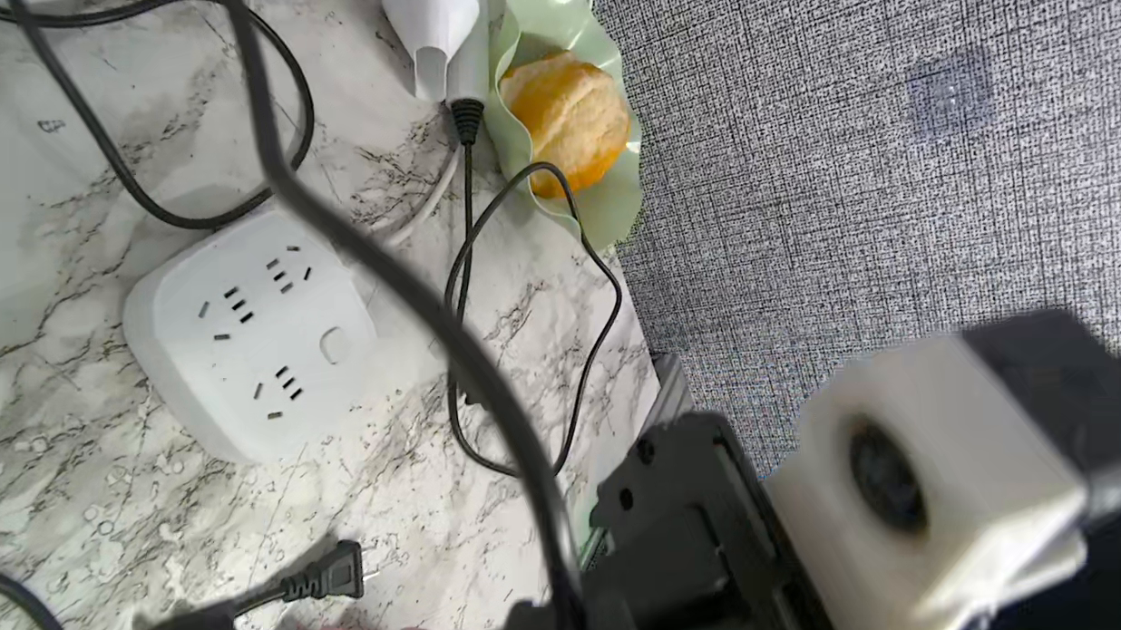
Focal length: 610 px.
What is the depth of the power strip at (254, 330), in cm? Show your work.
Real span ≈ 10.2 cm
Edges: (199, 242), (321, 436)
Apparent span = √((321 − 199)² + (436 − 242)²) = 229 px
Depth = focal length × real span / apparent span = 610 × 10.2 / 229 = 27.2 cm
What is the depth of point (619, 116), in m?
0.508
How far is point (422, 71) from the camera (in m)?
0.412
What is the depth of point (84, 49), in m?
0.258
